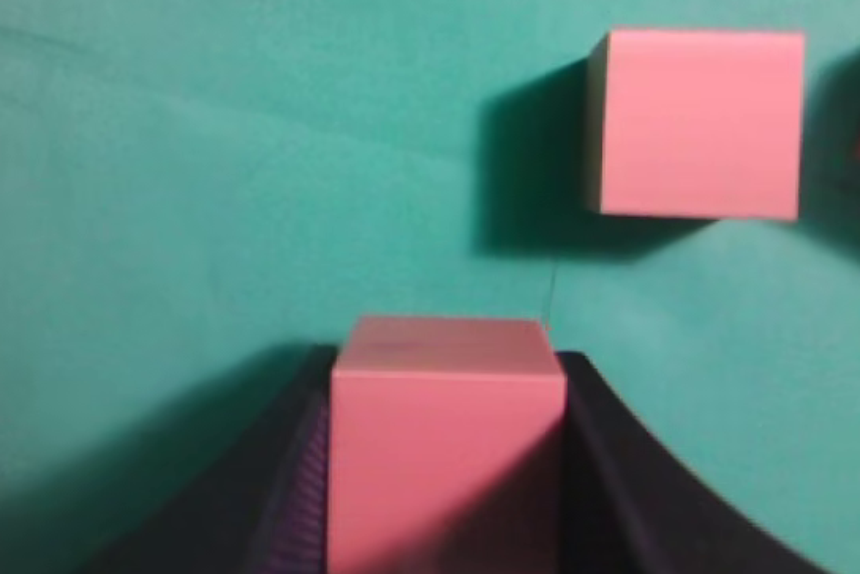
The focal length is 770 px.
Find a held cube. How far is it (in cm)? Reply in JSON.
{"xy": [441, 443], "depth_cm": 9.8}
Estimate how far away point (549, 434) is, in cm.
9.7
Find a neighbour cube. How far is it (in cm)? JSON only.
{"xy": [701, 119], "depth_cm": 12.8}
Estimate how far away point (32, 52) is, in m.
0.17
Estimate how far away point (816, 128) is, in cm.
15.5
